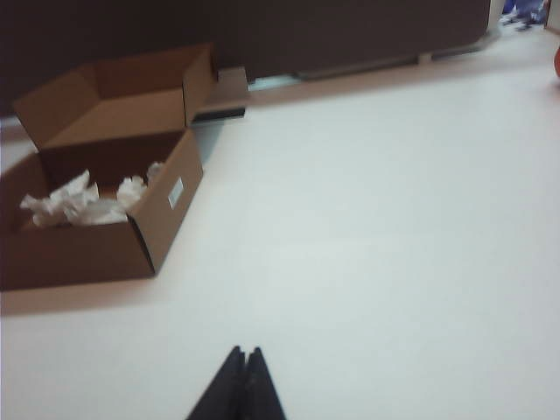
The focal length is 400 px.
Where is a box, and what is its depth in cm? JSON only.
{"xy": [111, 117], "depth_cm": 55.4}
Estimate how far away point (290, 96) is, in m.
0.70
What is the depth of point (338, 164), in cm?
46.9
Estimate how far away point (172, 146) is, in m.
0.48
